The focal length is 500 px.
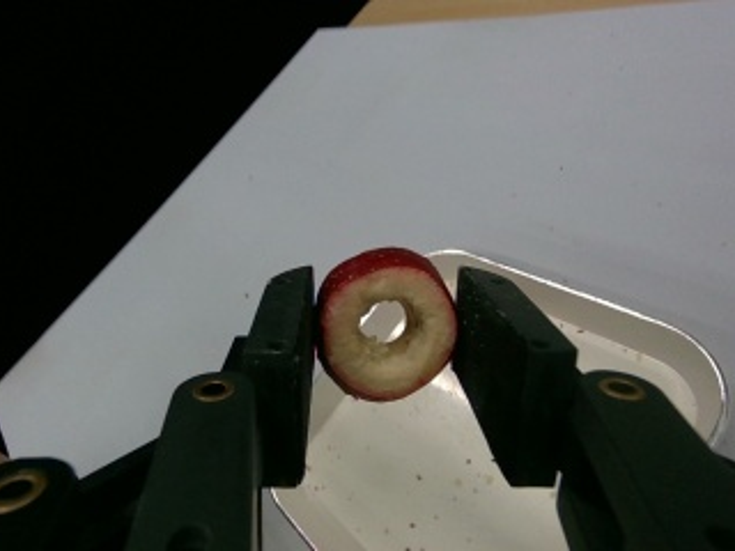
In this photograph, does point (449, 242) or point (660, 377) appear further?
point (449, 242)

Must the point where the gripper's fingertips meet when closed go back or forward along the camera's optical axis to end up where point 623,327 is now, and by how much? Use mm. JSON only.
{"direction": "forward", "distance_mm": 90}

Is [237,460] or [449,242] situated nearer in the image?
[237,460]

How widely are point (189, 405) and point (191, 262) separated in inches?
14.50

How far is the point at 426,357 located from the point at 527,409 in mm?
19

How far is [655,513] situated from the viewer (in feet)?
0.16

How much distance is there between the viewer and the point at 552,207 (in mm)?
266

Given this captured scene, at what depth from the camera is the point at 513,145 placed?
1.007ft

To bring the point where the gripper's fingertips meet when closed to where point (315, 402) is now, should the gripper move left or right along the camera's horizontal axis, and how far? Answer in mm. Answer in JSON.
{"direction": "left", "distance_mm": 30}

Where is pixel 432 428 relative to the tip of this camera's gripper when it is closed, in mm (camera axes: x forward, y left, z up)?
(113, -26, -62)

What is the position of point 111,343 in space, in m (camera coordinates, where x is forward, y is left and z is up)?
(0.400, 0.212, -0.056)

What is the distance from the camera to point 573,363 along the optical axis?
70 millimetres

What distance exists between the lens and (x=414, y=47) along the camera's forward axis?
43.1 centimetres

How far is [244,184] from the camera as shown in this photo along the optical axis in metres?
0.44

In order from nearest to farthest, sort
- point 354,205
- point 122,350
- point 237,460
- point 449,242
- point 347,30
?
point 237,460 → point 449,242 → point 354,205 → point 122,350 → point 347,30

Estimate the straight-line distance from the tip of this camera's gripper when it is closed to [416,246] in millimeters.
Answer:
189

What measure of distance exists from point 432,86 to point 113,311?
0.33m

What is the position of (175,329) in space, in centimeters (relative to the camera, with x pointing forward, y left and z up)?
(36.8, 14.5, -4.1)

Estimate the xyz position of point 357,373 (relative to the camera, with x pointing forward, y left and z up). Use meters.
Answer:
(0.082, 0.002, -0.016)

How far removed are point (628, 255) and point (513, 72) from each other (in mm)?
175

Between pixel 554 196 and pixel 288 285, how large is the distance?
21.4 cm

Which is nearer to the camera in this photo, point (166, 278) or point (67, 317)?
point (166, 278)

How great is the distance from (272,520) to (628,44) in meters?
0.34

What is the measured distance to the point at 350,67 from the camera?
46.8cm

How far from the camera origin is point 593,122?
28.6 centimetres

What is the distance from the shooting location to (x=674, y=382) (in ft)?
0.63

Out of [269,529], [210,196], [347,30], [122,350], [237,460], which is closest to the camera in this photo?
[237,460]
